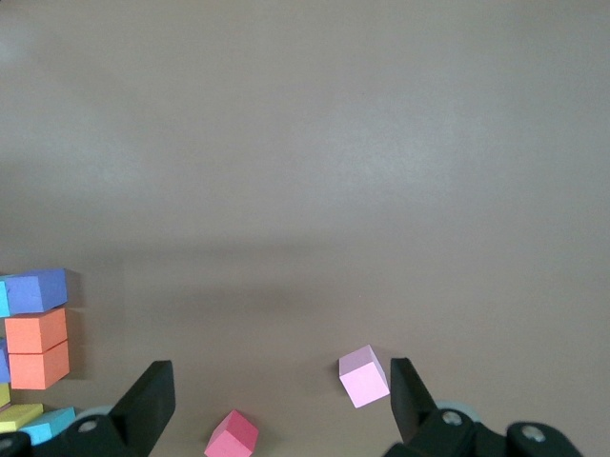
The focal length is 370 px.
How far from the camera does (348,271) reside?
0.624 meters

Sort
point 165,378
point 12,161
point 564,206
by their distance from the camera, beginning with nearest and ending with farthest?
point 165,378 < point 564,206 < point 12,161

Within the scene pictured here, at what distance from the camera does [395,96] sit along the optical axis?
23.24 inches

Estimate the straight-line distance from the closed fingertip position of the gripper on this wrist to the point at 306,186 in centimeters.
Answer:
47.0

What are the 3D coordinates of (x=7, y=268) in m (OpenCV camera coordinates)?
(-0.544, 0.071, 0.662)

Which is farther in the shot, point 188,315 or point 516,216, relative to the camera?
point 188,315

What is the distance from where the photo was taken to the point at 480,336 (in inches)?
24.44

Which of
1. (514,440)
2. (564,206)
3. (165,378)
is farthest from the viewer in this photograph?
(564,206)

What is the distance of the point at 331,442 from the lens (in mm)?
658

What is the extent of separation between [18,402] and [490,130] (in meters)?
0.969

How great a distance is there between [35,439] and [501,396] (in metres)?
0.796

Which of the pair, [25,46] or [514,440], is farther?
[25,46]

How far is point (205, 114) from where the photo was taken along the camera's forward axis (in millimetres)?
613

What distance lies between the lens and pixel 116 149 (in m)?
0.628

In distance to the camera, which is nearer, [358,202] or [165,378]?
[165,378]

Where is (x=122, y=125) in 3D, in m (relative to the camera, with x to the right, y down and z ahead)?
(-0.314, -0.179, 0.623)

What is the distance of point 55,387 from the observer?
68.0cm

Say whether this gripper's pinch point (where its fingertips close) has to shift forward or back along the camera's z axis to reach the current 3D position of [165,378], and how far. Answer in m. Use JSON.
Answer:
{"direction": "back", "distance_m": 0.022}

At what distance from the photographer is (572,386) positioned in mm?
619

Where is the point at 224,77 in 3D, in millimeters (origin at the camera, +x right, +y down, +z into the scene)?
(-136, -251, 605)

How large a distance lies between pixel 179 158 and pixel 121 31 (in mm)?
229

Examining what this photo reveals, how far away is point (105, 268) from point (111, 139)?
0.744ft

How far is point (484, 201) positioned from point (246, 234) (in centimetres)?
39.7

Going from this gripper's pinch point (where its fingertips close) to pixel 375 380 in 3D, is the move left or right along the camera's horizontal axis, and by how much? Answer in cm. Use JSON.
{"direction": "right", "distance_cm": 11.8}

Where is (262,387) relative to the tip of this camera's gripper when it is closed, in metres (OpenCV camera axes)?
(-0.069, 0.222, 0.491)

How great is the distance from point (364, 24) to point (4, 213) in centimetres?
70.2

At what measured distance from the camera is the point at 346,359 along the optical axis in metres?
0.625
